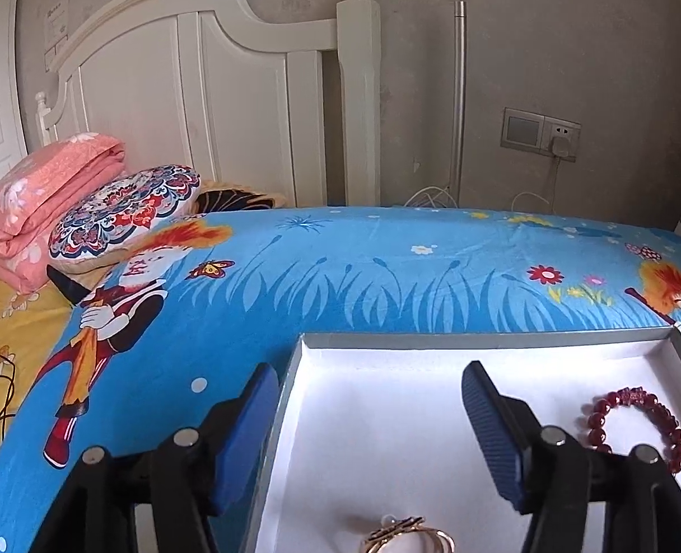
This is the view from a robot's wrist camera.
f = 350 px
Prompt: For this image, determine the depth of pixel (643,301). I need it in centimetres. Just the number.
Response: 24.6

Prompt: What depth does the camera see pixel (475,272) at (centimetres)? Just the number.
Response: 30.4

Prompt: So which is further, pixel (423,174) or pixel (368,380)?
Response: pixel (423,174)

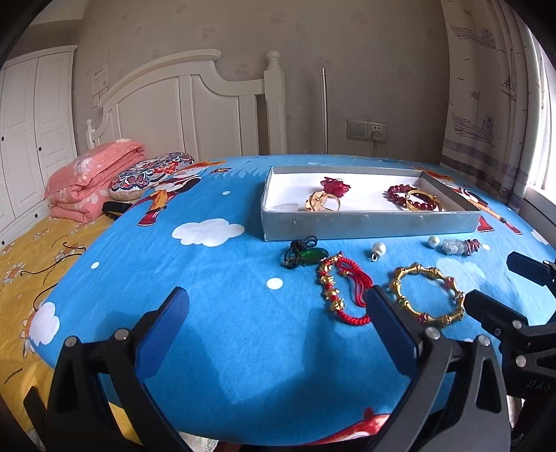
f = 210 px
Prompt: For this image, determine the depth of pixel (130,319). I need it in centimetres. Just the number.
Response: 12.9

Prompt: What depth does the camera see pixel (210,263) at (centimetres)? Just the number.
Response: 19.0

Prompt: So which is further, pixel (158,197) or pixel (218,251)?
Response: pixel (158,197)

